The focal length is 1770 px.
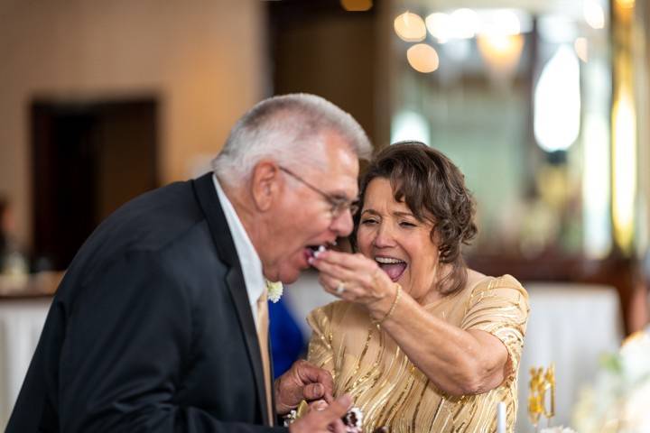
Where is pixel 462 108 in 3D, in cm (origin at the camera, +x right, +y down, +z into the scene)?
(131, -103, 1685)

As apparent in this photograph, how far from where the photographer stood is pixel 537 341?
33.6 feet

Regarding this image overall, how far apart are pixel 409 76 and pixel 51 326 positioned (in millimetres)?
13624

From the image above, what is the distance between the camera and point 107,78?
65.6 feet

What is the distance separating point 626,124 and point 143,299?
544 inches

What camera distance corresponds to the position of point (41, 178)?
67.2 ft

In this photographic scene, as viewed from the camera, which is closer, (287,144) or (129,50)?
(287,144)

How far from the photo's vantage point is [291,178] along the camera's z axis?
10.2ft

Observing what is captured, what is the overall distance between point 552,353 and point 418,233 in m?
6.21

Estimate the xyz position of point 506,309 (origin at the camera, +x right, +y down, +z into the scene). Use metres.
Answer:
(0.41, 0.21, 3.96)

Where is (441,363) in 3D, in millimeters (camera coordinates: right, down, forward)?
(233, 294, 3546)

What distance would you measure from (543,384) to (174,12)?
52.5ft

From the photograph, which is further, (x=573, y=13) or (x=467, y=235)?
(x=573, y=13)

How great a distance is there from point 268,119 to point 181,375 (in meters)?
0.48

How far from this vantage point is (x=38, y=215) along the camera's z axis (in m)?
20.5

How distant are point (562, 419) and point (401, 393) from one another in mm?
6477

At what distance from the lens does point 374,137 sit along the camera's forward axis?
1863 centimetres

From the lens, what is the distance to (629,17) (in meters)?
16.1

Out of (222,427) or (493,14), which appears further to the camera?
(493,14)

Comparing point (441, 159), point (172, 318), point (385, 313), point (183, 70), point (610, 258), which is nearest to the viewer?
point (172, 318)

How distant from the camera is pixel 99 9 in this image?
790 inches

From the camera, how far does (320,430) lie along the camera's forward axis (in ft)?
9.72

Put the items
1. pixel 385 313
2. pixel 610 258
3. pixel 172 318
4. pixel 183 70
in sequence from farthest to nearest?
pixel 183 70
pixel 610 258
pixel 385 313
pixel 172 318
